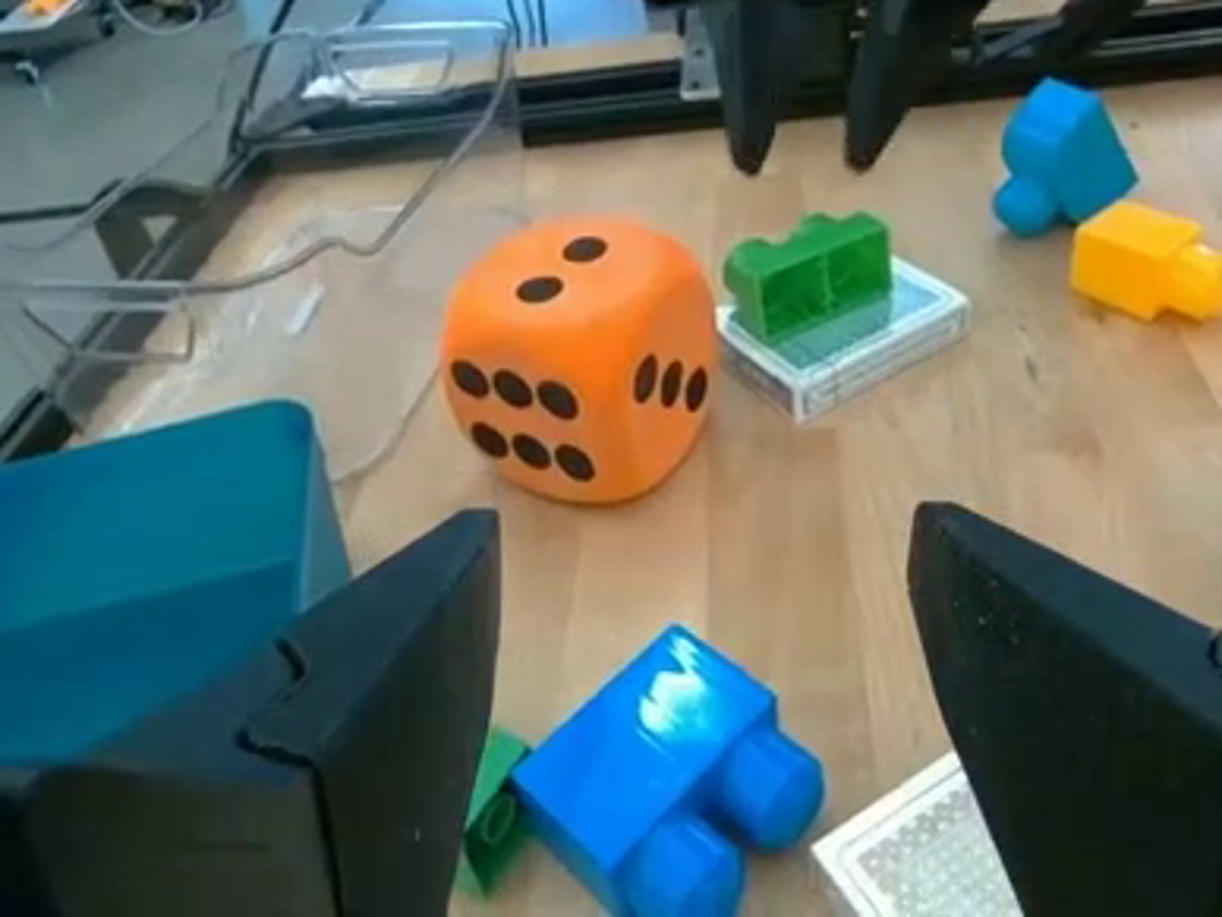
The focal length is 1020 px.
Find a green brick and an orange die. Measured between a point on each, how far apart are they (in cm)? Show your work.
Green brick: at (810, 275), depth ≈ 40.8 cm
Orange die: at (581, 332), depth ≈ 33.8 cm
Difference across the image ≈ 9.3 cm
Depth difference = 40.8 - 33.8 = 7.0 cm
Distance = sqrt(difference across the image^2 + depth difference^2) = sqrt(9.3^2 + 7.0^2) = 11.6 cm
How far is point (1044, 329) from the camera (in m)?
0.422
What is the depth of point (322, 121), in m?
0.682
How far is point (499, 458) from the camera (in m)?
0.384
